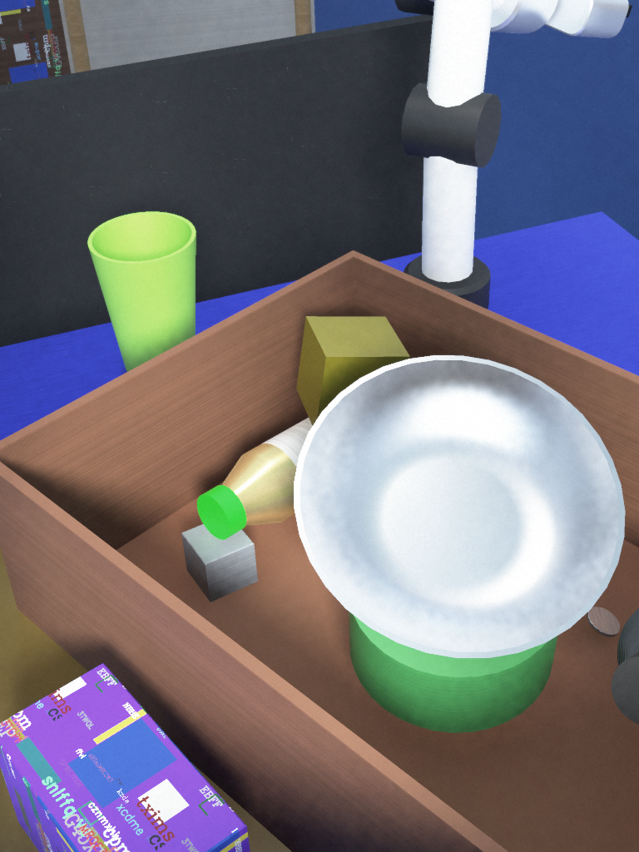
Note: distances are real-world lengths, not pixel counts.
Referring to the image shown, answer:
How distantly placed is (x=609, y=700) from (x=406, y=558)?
0.14m

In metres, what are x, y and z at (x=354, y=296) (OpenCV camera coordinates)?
(0.025, -0.090, 0.811)

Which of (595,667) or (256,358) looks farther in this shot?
(256,358)

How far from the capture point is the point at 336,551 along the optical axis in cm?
58.1

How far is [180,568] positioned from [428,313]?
23.0 cm

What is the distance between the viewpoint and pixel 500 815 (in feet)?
1.90

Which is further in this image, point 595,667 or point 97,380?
point 97,380

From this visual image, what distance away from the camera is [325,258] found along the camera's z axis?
4.375 ft

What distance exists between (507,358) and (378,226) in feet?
2.08

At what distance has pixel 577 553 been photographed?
58.7 cm

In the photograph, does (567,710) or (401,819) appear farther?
(567,710)

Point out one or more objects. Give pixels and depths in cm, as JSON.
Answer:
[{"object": "coin", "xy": [603, 621], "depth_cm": 66.9}, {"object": "cube", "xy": [219, 562], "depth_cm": 68.7}]

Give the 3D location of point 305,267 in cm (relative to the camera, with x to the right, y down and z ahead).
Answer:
(-1.6, -18.1, 133.1)

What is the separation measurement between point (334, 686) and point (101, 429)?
202 mm

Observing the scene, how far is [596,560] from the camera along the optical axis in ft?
1.89

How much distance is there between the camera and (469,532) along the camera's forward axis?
1.977ft

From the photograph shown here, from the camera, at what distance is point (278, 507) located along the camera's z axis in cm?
69.7

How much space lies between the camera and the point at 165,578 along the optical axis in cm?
72.0
